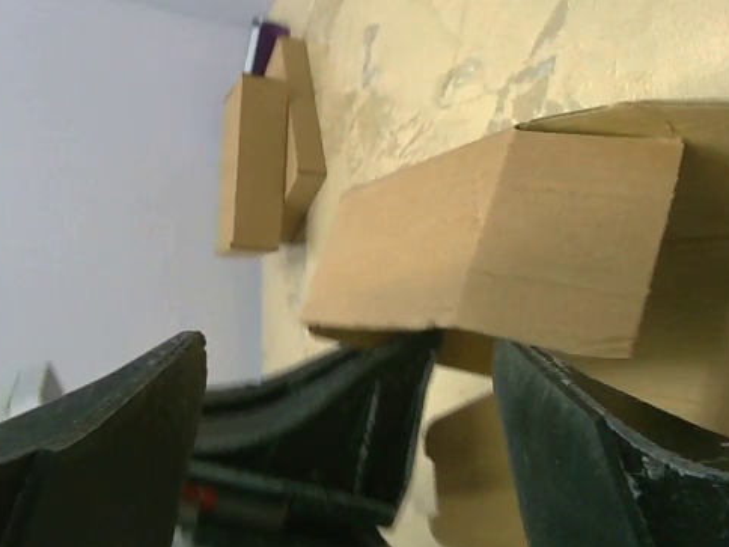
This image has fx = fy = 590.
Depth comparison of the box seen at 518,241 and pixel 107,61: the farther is pixel 107,61.
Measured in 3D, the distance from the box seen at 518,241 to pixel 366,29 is forty-three centimetres.
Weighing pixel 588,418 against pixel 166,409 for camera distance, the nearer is pixel 588,418.
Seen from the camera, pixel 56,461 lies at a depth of seven centimetres.
